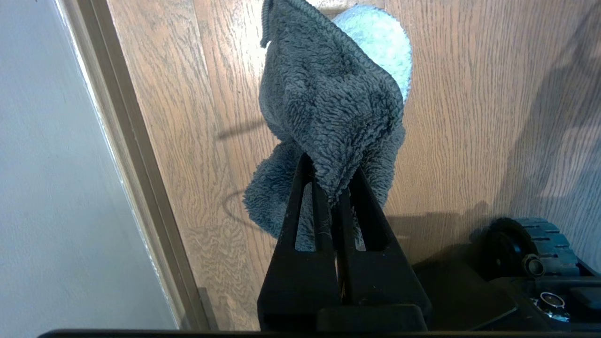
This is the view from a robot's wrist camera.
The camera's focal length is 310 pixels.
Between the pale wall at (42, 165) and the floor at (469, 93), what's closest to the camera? pale wall
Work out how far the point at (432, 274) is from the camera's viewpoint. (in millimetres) 552
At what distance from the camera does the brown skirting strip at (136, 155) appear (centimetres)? 47.1
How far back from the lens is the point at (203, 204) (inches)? 21.9
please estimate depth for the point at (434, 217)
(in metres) 0.558
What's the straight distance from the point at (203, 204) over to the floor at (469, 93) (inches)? 18.8
